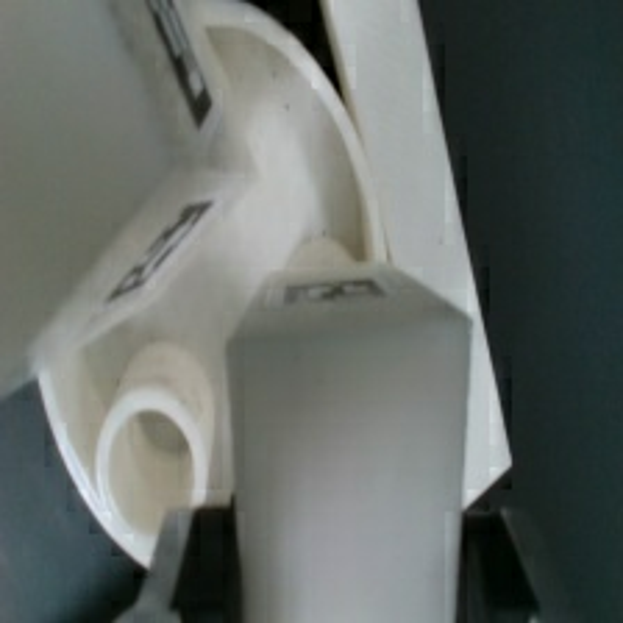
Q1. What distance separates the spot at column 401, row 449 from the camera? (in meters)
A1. About 0.074m.

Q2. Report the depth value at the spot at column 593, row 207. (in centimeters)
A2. About 16.3cm.

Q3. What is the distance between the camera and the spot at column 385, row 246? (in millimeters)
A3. About 130mm.

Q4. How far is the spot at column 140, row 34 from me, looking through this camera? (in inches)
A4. About 2.4in.

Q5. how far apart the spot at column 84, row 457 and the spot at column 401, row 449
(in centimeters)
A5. About 10.7cm.

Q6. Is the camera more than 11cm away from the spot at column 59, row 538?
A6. Yes.

